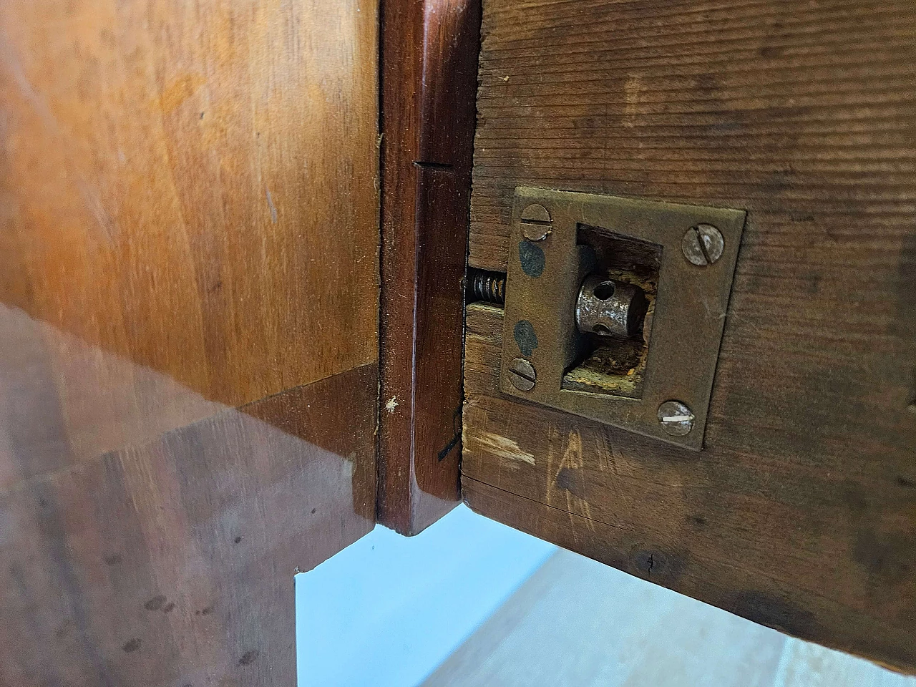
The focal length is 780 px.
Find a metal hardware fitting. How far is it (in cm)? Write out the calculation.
Position in the image: (663, 326)
Endpoints: (564, 192), (685, 447)
Size in the image = sqrt((685 - 564)**2 + (447 - 192)**2) = 282 px
Actual size ~ 5.9 cm
Distance from the camera = focal length * actual size / size in the image = 780 * 5.9 / 282 = 16.3 cm
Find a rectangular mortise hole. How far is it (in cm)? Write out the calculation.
Position in the image: (608, 351)
Endpoints: (608, 395), (625, 235)
Size in the image = sqrt((625 - 608)**2 + (395 - 235)**2) = 161 px
Actual size ~ 3.5 cm
Distance from the camera = focal length * actual size / size in the image = 780 * 3.5 / 161 = 17.0 cm
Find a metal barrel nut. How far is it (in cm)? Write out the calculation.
Position in the image: (609, 308)
Endpoints: (576, 300), (645, 315)
Size in the image = sqrt((645 - 576)**2 + (315 - 300)**2) = 71 px
Actual size ~ 1.5 cm
Distance from the camera = focal length * actual size / size in the image = 780 * 1.5 / 71 = 16.5 cm
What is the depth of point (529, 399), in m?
0.180
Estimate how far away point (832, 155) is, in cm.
13.4
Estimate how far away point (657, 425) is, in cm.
16.0
